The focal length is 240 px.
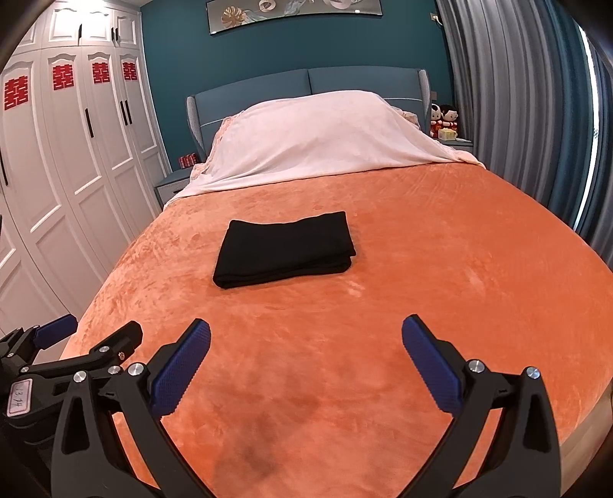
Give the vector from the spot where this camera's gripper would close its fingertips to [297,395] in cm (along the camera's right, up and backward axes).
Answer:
(-0.9, -17.1, -16.1)

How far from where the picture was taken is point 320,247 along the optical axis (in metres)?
0.50

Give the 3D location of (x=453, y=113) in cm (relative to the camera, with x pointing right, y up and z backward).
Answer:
(128.4, 118.0, -141.9)

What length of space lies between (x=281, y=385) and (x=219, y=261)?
32.5 centimetres

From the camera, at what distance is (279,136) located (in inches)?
38.88

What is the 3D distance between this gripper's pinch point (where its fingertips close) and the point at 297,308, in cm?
29.7

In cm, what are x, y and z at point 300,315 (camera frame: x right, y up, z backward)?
(-0.5, -11.5, -40.9)

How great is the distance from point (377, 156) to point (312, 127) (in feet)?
1.05

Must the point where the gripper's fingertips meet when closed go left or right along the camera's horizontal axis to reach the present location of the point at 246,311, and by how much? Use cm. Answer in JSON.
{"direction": "left", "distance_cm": 11.4}

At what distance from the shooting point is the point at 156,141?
162.6cm

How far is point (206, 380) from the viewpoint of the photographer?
323mm

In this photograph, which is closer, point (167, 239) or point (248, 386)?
point (248, 386)

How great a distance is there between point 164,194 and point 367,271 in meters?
1.84

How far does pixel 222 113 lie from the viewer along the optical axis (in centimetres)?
145.3

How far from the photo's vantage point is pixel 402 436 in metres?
0.21

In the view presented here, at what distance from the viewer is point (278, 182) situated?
98.0 cm

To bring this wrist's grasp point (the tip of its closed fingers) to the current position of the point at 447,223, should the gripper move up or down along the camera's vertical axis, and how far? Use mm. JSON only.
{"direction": "up", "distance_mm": 113}

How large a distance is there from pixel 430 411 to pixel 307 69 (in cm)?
193.7

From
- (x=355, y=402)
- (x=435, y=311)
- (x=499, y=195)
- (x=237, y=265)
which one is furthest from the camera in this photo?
(x=499, y=195)

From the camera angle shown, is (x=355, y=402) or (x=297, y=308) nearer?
(x=355, y=402)

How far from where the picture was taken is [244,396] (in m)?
0.30

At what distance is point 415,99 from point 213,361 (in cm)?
196.6

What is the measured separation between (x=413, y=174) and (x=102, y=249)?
175.1 centimetres

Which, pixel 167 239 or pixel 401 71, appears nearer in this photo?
pixel 167 239

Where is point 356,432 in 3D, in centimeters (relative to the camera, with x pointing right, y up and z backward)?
(6.9, -23.7, -23.1)

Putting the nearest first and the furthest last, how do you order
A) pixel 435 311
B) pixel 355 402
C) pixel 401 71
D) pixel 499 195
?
pixel 355 402
pixel 435 311
pixel 499 195
pixel 401 71

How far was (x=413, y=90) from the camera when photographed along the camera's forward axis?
52.33 inches
